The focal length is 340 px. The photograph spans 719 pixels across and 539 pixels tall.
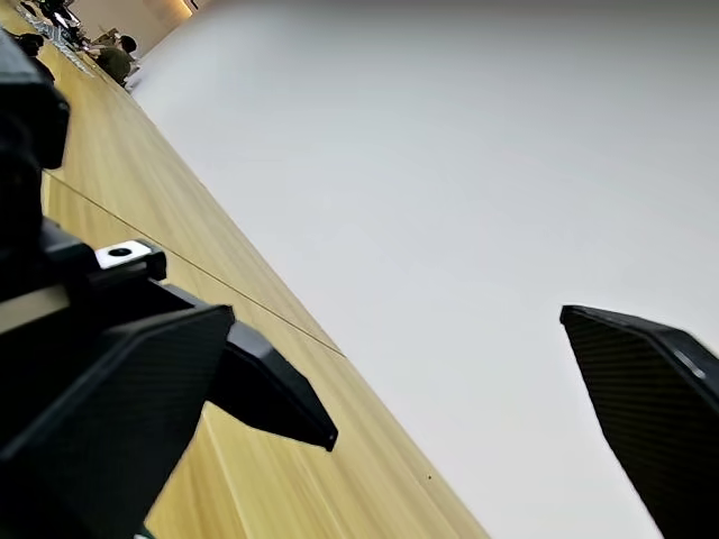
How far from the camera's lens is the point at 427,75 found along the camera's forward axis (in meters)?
1.01

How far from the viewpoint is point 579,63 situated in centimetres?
84.7

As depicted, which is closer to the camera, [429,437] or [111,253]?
[111,253]

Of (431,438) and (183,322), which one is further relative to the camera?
(431,438)

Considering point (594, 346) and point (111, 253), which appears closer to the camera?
point (594, 346)

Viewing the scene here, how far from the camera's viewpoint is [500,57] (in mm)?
940

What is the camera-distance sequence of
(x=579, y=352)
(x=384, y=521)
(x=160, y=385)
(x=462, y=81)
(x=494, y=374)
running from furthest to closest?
(x=462, y=81)
(x=494, y=374)
(x=384, y=521)
(x=579, y=352)
(x=160, y=385)

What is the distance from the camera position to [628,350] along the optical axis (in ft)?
0.24

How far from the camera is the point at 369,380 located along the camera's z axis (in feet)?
2.51

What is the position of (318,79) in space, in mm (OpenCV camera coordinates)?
(-174, -736, 1201)

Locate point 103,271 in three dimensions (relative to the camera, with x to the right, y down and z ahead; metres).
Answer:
(-0.082, -0.005, 0.106)

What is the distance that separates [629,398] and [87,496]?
0.10 meters

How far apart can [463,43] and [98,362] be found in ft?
4.10

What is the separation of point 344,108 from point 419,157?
14.24 inches

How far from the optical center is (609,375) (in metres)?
0.08

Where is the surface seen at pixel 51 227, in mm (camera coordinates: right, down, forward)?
(-94, -18, 100)

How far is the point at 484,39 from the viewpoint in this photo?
0.98 meters

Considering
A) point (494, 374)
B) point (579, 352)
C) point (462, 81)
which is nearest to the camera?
point (579, 352)

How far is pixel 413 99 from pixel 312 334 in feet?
2.44

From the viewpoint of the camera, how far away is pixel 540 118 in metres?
0.83

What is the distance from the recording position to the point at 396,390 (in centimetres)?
74.1

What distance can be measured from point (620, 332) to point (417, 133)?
0.99 metres
